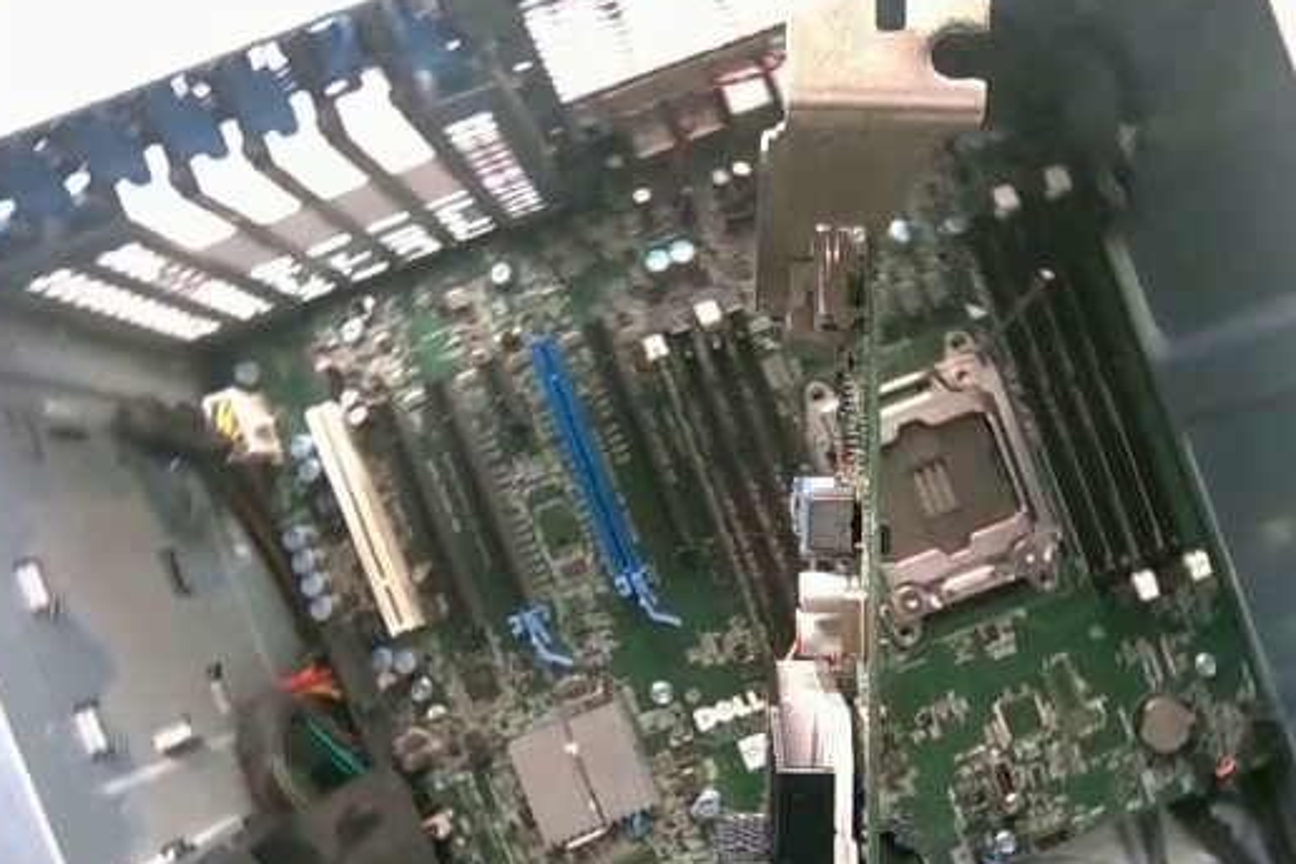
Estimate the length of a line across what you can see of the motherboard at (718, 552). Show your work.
True size ≈ 30.8 cm
Opposite edges: (366, 676), (1156, 400)
Apparent size = √((1156 - 366)² + (676 - 400)²) = 837 px
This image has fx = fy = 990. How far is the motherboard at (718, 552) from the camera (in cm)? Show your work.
Depth = focal length · true size / apparent size = 990 · 30.8 / 837 = 36.4 cm
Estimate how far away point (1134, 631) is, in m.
0.371
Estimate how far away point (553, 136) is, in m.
0.335
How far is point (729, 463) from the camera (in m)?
0.362
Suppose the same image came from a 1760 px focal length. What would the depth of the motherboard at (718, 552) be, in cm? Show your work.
Depth = focal length · true size / apparent size = 1760 · 30.8 / 837 = 64.8 cm
